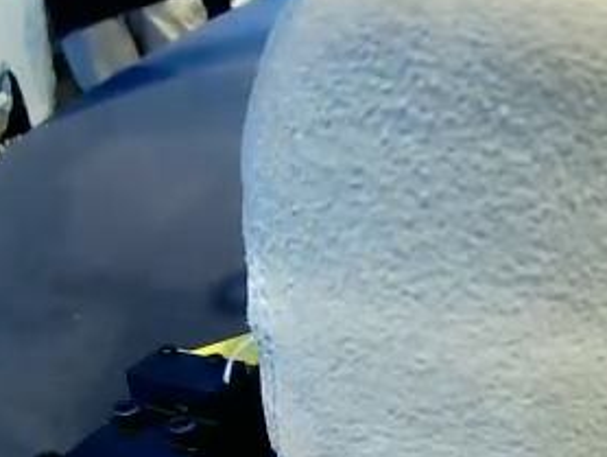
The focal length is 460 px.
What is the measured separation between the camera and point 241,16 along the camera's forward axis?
2.168ft

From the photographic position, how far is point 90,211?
25.5cm

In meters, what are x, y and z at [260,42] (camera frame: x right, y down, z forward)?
(-0.059, -0.208, 0.503)

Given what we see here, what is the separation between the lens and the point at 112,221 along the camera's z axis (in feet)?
0.791

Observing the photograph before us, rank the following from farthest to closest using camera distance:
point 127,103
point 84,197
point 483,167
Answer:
1. point 127,103
2. point 84,197
3. point 483,167

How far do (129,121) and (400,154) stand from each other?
36.1 centimetres

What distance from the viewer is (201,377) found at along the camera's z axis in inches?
3.23

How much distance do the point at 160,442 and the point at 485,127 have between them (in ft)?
0.221

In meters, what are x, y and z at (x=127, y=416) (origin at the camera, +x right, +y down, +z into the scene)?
(-0.034, 0.033, 0.074)

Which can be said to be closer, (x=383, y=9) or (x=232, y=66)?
(x=383, y=9)

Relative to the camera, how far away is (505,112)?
41 mm

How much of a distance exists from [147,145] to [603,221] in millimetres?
313

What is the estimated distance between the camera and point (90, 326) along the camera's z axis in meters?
0.179

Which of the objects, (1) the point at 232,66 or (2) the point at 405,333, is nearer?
(2) the point at 405,333

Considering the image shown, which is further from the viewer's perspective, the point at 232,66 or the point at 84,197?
the point at 232,66

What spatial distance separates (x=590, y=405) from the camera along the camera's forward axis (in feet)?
0.143

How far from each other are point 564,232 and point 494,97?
16 millimetres

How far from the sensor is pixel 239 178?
0.834 feet

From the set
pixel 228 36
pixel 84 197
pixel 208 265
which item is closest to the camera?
pixel 208 265

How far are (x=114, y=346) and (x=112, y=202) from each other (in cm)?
11.3

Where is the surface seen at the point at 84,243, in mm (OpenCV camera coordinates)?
(-120, 12, 228)

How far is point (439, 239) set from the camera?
0.152 ft

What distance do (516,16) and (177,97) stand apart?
0.381 meters
